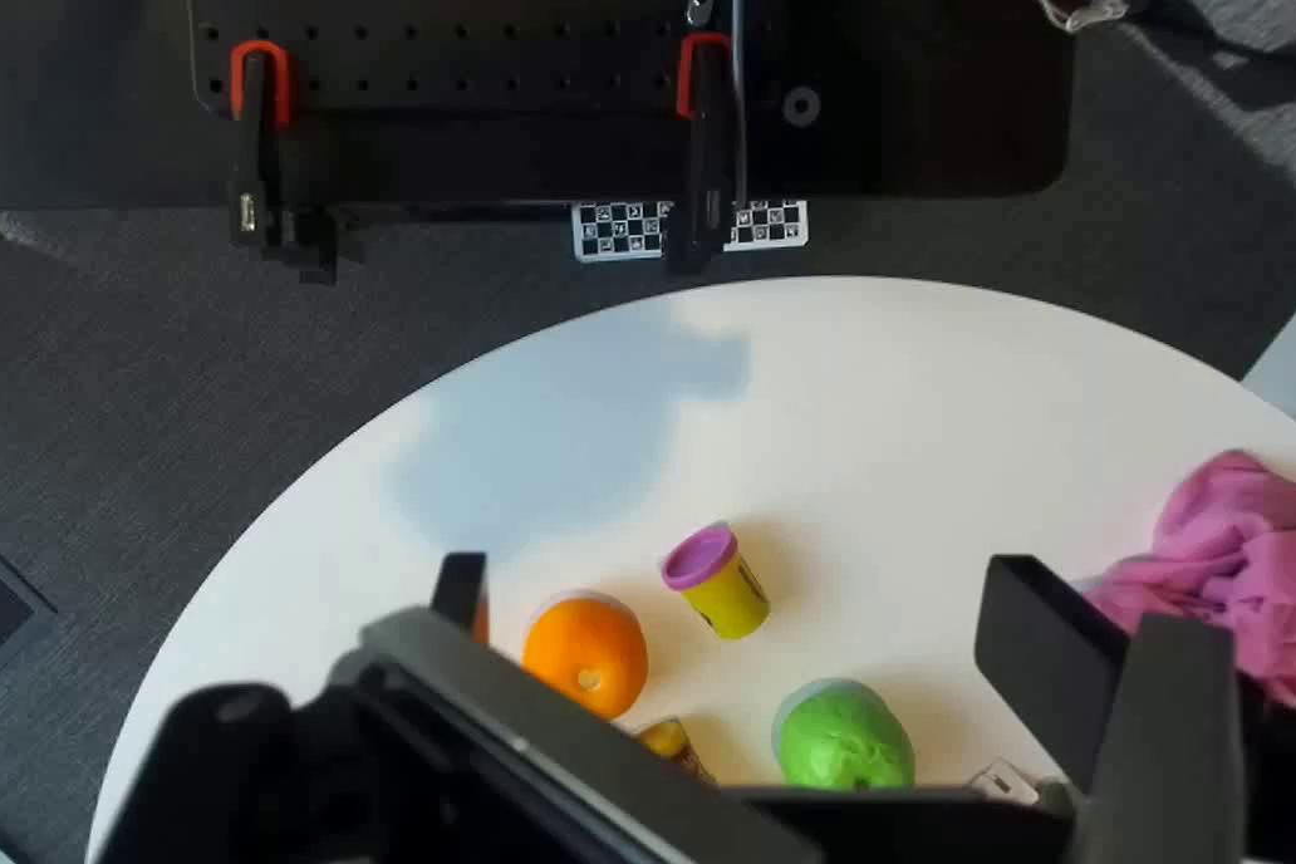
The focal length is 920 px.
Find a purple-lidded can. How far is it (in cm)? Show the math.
Position in the image: (718, 583)
Edge pixels: (683, 541), (763, 622)
Size in the image = sqrt((763 - 683)^2 + (622 - 541)^2) = 114 px
Real size ≈ 6.8 cm
Distance = focal length * real size / size in the image = 920 * 6.8 / 114 = 54.9 cm
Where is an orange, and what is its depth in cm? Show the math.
Position in the image: (585, 654)
Edge pixels: (540, 617), (646, 681)
Size in the image = sqrt((646 - 540)^2 + (681 - 617)^2) = 124 px
Real size ≈ 7.5 cm
Distance = focal length * real size / size in the image = 920 * 7.5 / 124 = 55.6 cm
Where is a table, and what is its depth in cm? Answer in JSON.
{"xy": [923, 403], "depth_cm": 55.5}
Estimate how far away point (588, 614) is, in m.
0.551
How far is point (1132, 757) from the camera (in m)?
0.093
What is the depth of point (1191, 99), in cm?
118.2
